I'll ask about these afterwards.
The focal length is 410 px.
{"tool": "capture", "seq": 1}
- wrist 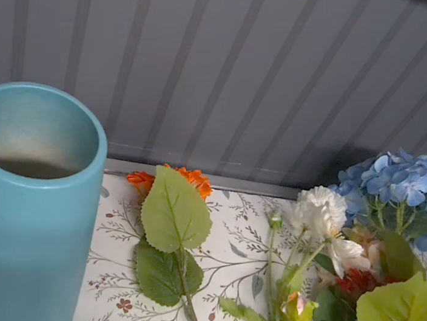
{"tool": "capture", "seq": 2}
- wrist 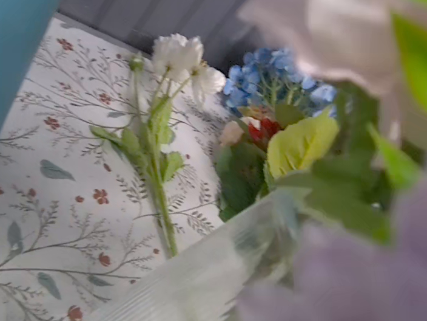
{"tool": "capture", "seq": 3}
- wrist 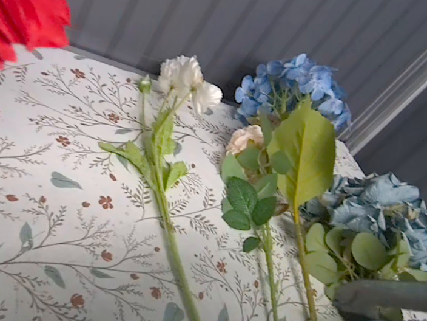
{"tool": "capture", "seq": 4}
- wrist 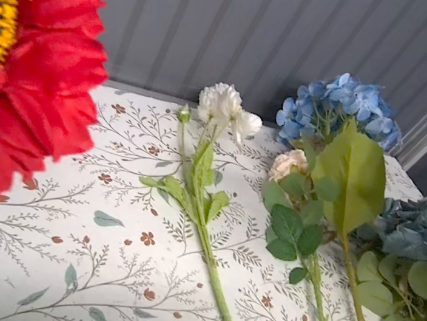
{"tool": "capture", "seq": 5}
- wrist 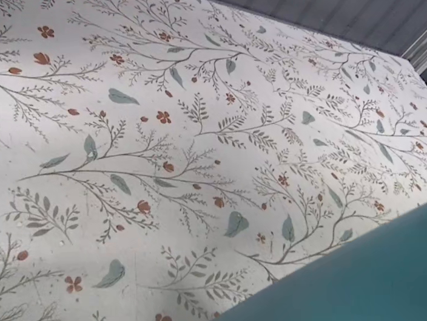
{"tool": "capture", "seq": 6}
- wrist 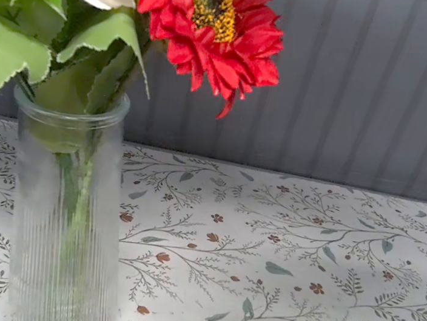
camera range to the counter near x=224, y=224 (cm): 51.5
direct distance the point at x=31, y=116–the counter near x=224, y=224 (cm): 33.2
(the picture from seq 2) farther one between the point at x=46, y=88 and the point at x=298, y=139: point at x=298, y=139
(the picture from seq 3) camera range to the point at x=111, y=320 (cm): 32.9
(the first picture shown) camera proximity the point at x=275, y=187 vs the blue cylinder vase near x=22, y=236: blue cylinder vase near x=22, y=236
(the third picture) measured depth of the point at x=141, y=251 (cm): 39.6
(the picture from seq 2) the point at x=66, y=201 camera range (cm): 33.1
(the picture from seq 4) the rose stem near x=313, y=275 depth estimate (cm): 48.6
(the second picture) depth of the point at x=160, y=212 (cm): 40.3
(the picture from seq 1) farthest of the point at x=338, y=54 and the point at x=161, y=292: point at x=338, y=54
